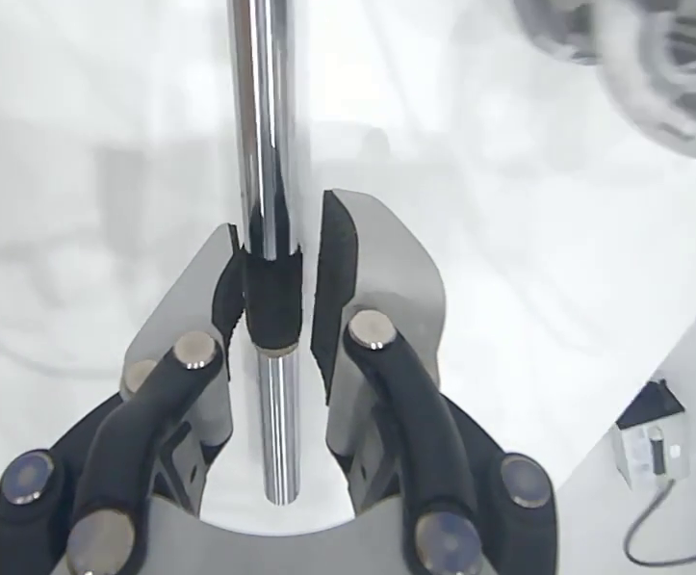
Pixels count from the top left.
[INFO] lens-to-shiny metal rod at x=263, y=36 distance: 3.8 inches
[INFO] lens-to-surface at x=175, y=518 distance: 2.6 inches
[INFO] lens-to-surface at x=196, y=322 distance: 3.6 inches
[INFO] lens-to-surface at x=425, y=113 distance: 4.8 inches
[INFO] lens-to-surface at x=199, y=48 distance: 4.3 inches
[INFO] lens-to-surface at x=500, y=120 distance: 4.9 inches
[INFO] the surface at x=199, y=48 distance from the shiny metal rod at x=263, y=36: 1.0 inches
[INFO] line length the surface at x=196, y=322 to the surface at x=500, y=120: 3.7 inches
